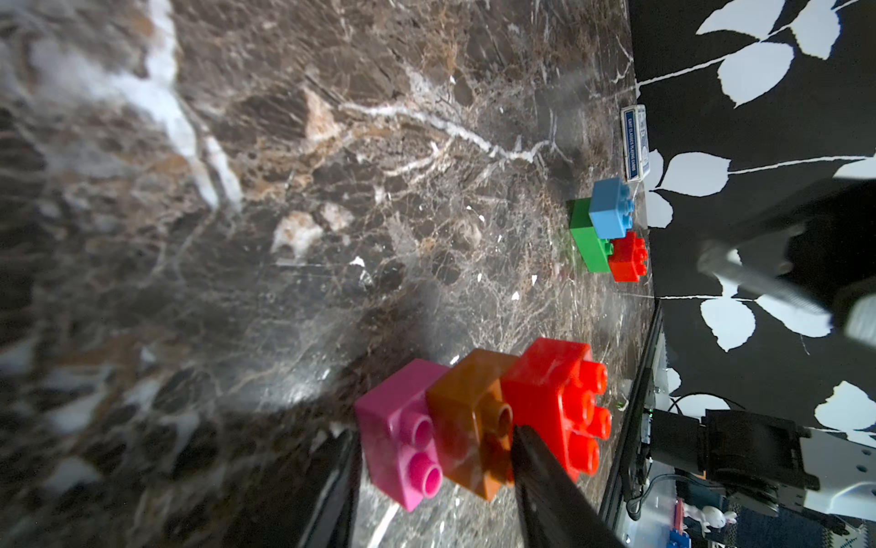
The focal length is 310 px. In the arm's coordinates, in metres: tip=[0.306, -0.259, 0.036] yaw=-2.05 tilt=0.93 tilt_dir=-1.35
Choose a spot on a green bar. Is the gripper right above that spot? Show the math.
Green bar: pixel (581, 233)
Going straight down, the gripper lands at: (426, 437)
Gap right in the image ≈ 0.205 m
Gap up in the image ≈ 0.089 m
Image right, in the arm's axes = (cos(yaw), sin(yaw)) = (cos(-2.05), sin(-2.05)) = (-0.461, -0.887)
Image up, in the arm's axes = (-sin(yaw), cos(yaw)) = (0.887, -0.461)
Move = gap right × image right + gap up × image up = 0.205 × (-0.461, -0.887) + 0.089 × (0.887, -0.461) = (-0.016, -0.223) m
New position = tip + move = (0.306, -0.259) + (-0.016, -0.223) = (0.290, -0.482) m
Length of the move = √((-0.016)² + (-0.223)²) = 0.224 m
Lined up (within 0.02 m)? 0.224 ≥ 0.02, so no
